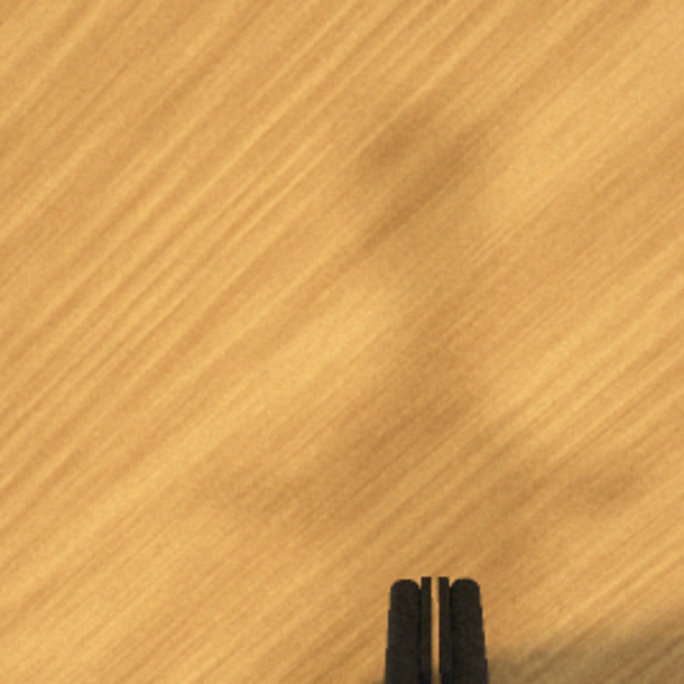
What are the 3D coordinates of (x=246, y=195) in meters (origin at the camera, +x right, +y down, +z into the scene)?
(-0.025, -0.039, 0.250)

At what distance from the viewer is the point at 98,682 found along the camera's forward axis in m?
0.295

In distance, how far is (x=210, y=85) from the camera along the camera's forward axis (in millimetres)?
243

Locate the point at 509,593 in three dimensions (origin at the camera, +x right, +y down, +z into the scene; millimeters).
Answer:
(53, 79, 280)

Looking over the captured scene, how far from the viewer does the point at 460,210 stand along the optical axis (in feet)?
0.812

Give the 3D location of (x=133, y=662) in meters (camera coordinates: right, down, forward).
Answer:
(-0.065, 0.102, 0.292)

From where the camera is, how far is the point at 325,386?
10.38 inches

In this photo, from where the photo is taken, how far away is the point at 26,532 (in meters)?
0.281

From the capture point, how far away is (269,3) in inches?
9.30

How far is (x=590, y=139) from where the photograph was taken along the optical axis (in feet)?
0.789

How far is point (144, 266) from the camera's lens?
257 millimetres

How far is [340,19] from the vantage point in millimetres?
236
